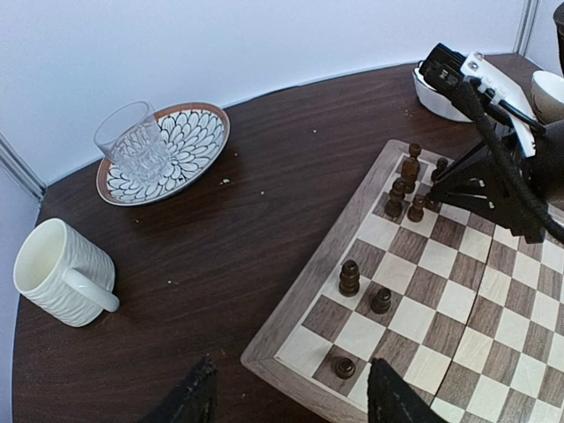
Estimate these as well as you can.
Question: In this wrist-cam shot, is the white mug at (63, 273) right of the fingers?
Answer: no

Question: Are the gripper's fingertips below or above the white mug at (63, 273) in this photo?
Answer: below

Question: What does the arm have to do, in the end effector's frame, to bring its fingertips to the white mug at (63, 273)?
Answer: 21.8 cm left / 5.2 cm down / 11.7 cm forward

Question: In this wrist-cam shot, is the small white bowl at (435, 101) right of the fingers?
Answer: yes

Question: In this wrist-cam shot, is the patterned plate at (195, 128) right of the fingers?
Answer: no

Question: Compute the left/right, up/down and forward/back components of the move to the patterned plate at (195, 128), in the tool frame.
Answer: 15.0 cm left / 4.0 cm up / 37.6 cm forward

